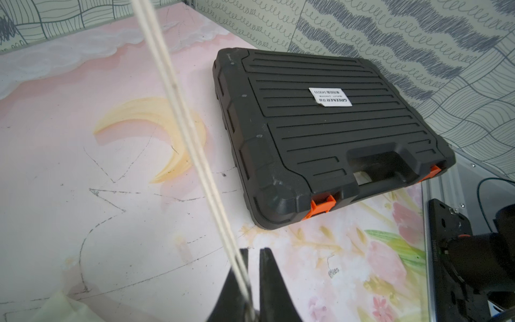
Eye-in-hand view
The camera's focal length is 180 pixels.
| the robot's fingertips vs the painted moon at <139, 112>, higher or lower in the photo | Lower |
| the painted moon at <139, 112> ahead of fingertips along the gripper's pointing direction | 8.8 in |
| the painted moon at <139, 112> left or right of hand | Left |
